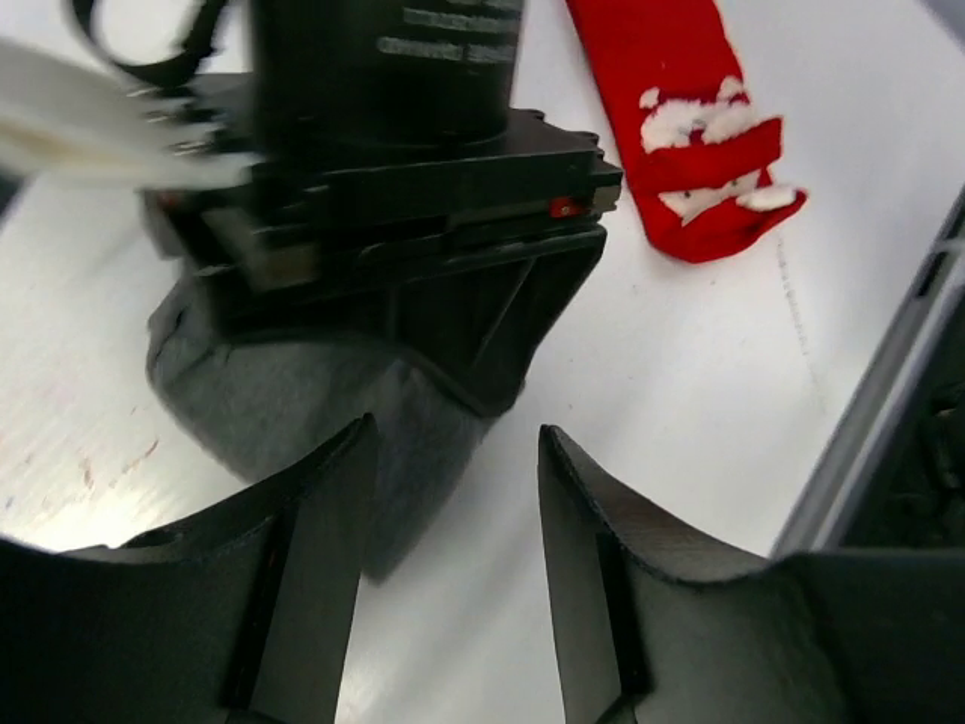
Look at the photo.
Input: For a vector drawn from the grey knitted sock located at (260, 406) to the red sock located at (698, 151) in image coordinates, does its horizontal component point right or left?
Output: right
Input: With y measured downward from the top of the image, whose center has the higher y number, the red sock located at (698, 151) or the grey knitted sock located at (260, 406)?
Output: the grey knitted sock
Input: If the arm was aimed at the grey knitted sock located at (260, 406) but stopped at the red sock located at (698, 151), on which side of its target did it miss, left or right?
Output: right
